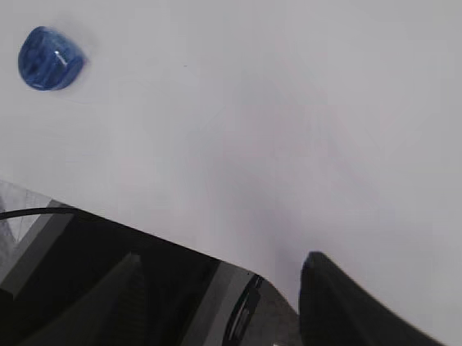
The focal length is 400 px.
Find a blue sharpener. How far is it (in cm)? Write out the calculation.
Position in the image: (52, 60)
Edges: (31, 88), (65, 37)
Size in the image = √((65 − 31)² + (88 − 37)²) = 61 px
Actual size ≈ 4.3 cm
Distance from the camera = focal length × actual size ÷ size in the image = 400 × 4.3 ÷ 61 = 28.2 cm
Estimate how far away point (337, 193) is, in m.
0.294
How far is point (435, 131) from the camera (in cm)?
27.7
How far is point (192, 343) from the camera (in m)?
0.684
